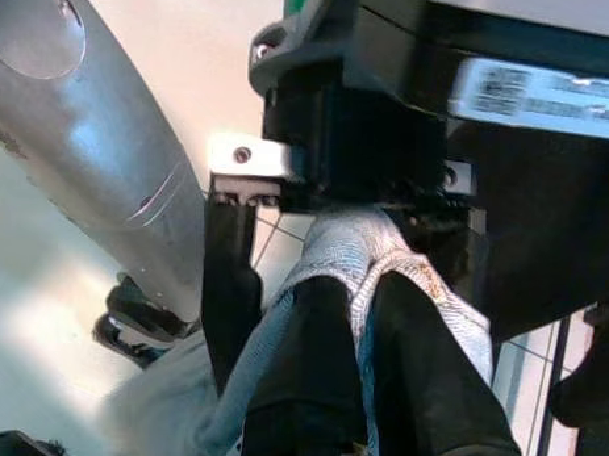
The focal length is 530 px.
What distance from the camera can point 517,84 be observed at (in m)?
0.082

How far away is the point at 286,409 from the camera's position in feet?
0.213

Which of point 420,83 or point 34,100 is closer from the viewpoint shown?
point 420,83

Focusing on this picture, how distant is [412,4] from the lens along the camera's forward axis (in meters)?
0.080

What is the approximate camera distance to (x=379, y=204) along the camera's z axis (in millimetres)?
143

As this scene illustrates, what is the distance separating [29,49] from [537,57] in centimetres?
23.9

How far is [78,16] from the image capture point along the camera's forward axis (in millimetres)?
258

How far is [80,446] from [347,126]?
2.465ft

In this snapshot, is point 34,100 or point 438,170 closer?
point 438,170

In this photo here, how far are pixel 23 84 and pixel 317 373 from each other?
0.241 metres

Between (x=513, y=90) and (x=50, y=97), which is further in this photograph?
(x=50, y=97)

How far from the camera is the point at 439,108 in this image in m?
0.085

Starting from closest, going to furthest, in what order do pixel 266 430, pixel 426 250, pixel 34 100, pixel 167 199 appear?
pixel 266 430 < pixel 426 250 < pixel 34 100 < pixel 167 199

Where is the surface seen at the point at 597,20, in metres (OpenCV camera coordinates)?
(0.043, -0.030, 0.077)

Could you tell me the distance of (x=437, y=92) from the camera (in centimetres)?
8.3

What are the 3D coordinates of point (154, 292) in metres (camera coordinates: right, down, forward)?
(-0.122, 0.053, 0.432)

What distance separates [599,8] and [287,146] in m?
0.083

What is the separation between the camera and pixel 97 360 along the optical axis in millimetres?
770

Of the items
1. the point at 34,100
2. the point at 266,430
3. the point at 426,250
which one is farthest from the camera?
the point at 34,100

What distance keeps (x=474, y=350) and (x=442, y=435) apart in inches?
2.36

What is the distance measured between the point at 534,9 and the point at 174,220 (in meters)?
0.306

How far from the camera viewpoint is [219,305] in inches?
6.14

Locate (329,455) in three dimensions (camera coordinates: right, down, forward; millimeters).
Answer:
(3, 26, 61)
